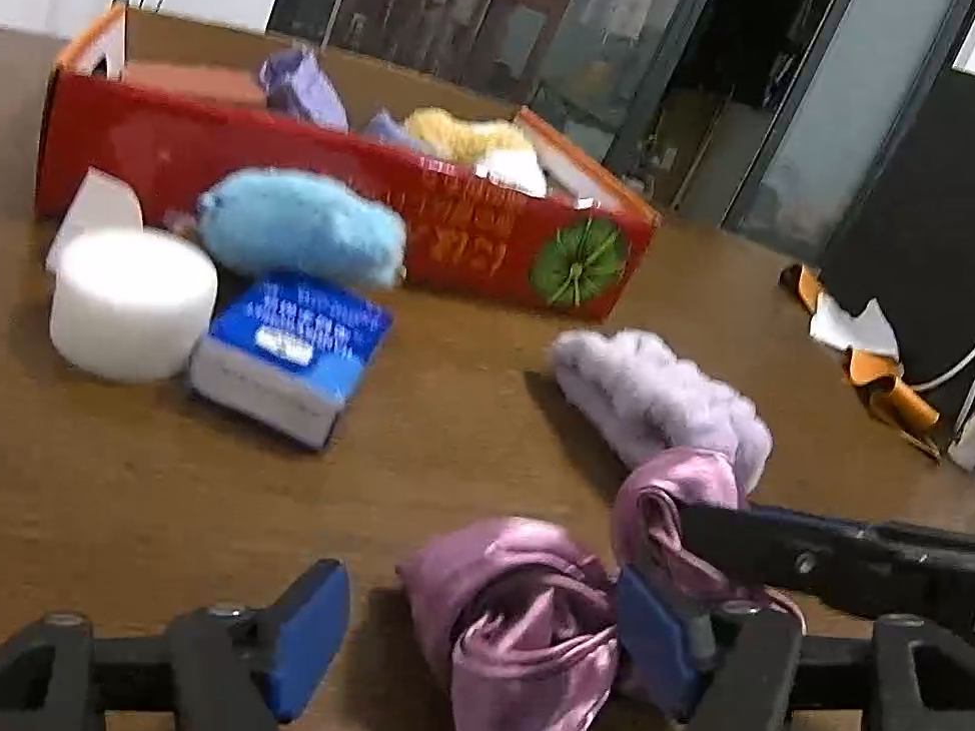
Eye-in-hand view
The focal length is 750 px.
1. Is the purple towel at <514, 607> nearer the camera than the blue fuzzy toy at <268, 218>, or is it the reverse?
The nearer one is the purple towel.
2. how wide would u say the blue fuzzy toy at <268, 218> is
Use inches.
I'd put it at 1.5 in.
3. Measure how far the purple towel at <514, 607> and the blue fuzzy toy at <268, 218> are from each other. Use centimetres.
approx 18.1 cm
